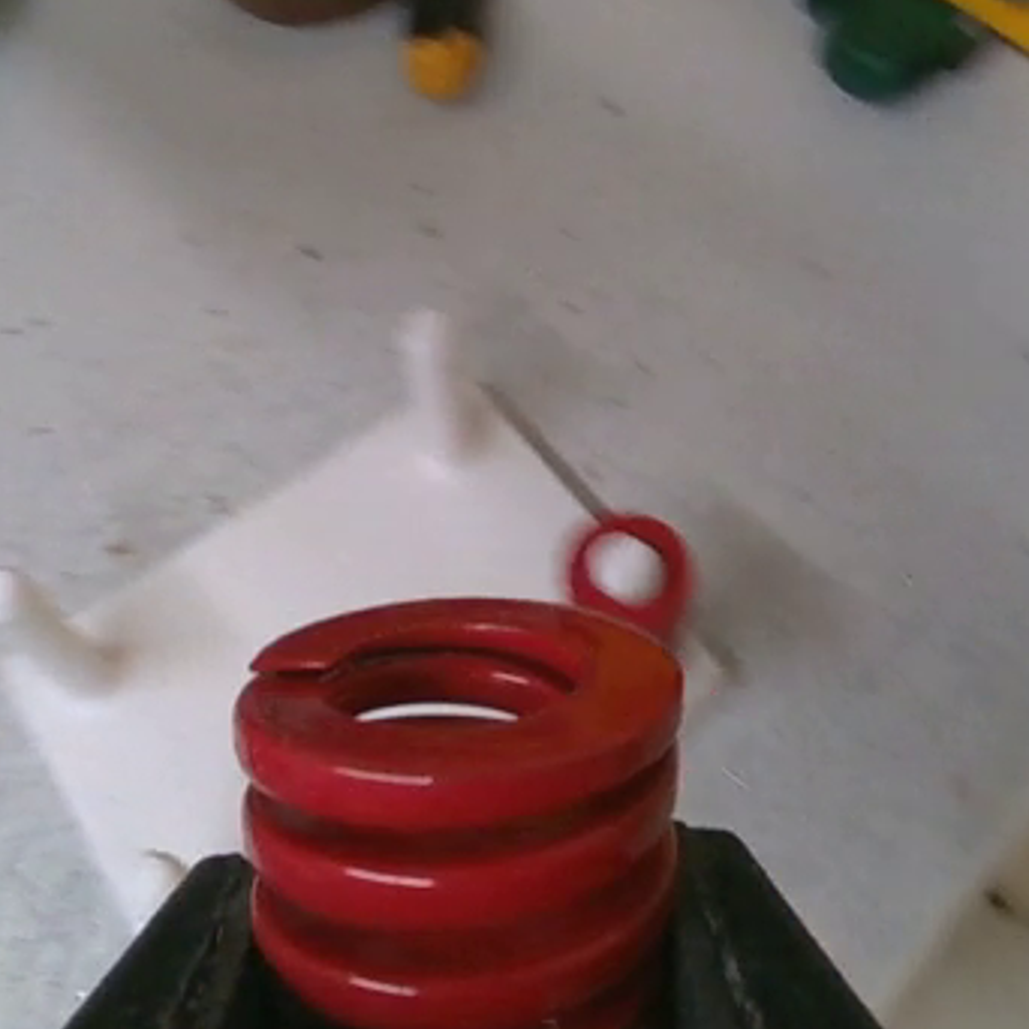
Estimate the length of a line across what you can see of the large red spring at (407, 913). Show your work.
True size ≈ 2.9 cm
Edges: (254, 913), (669, 913)
Size in the image = 669 - 254 = 415 px
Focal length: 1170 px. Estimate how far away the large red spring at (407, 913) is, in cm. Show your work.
Depth = focal length * true size / size in the image = 1170 * 2.9 / 415 = 8.2 cm
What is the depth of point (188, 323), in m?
0.39
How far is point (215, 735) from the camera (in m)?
0.31
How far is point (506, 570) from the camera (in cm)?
33.5
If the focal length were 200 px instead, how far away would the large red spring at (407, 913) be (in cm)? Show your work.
Depth = focal length * true size / size in the image = 200 * 2.9 / 415 = 1.4 cm
